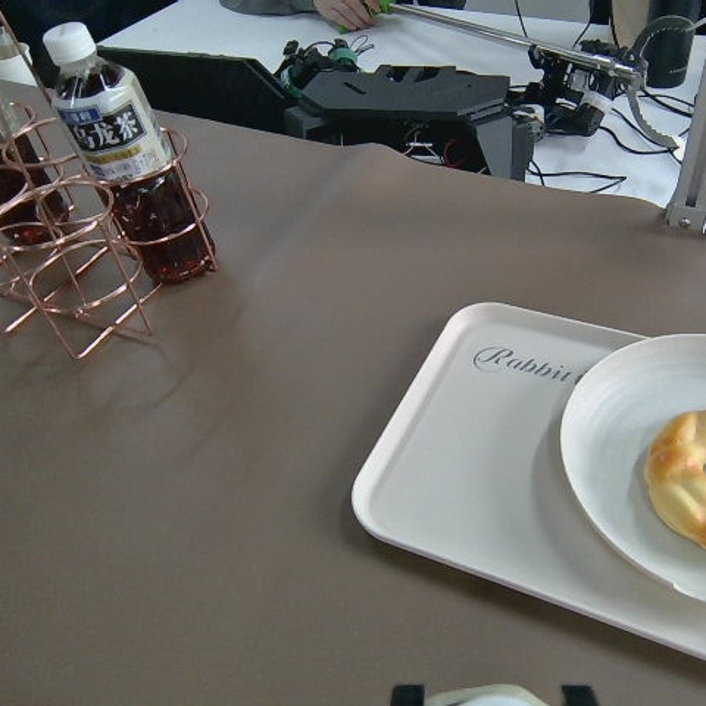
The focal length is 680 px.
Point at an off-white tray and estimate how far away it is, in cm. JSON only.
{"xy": [466, 452], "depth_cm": 46.0}
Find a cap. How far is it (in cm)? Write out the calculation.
Position in the image: (68, 43)
Edges: (49, 52), (88, 34)
Size in pixels = √((88 − 49)² + (52 − 34)²) = 43 px
Actual size ≈ 2.9 cm
Distance from the camera = focal length × actual size / size in pixels = 680 × 2.9 / 43 = 45.9 cm
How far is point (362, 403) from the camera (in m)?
0.50
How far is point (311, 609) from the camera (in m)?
0.39
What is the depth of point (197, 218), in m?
0.57
